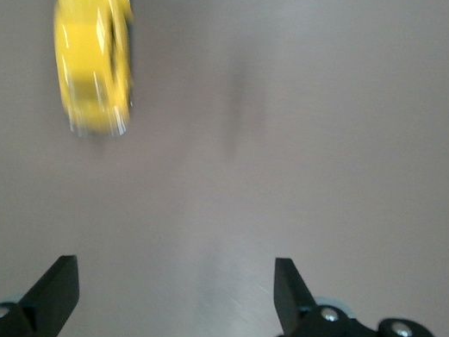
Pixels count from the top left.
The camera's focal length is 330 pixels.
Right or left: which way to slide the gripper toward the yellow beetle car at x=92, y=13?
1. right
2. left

2.

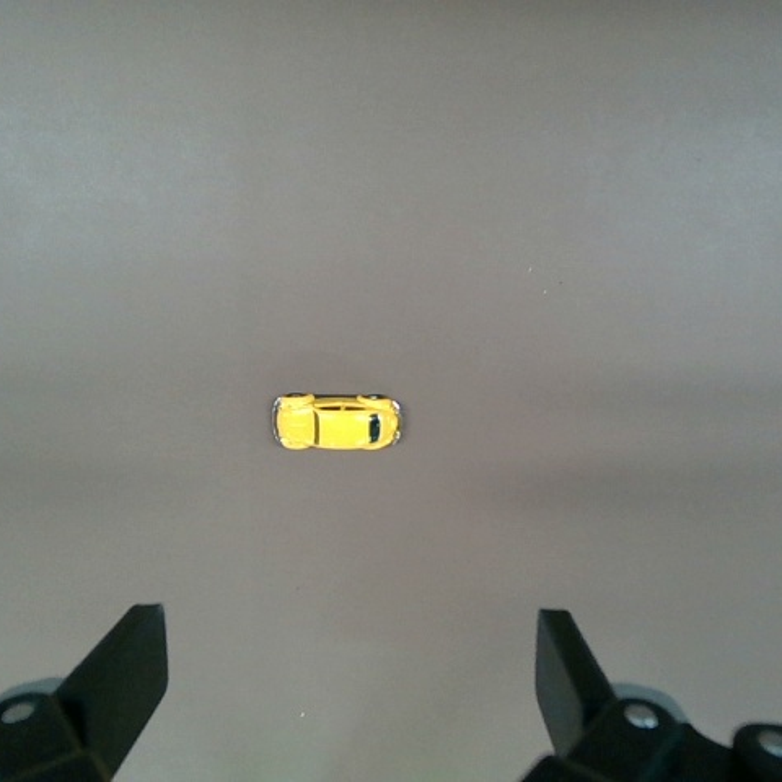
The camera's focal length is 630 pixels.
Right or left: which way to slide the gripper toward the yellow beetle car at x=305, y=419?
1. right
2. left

2.

